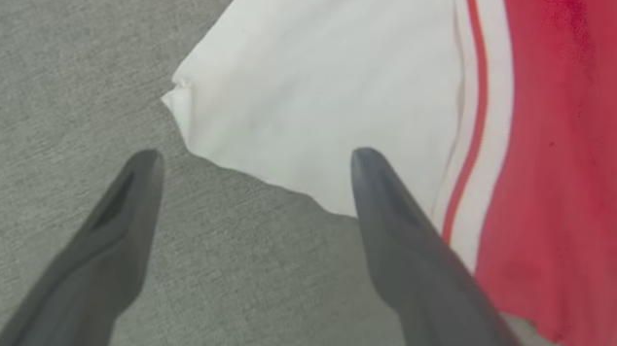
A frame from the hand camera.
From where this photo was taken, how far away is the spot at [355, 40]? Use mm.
187 mm
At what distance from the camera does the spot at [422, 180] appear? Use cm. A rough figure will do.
18 cm
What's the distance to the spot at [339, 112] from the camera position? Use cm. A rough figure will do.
19 cm
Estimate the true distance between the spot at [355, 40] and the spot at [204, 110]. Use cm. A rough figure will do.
7 cm
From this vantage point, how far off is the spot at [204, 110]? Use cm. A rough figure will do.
18 cm
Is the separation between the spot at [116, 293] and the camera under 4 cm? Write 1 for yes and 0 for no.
0
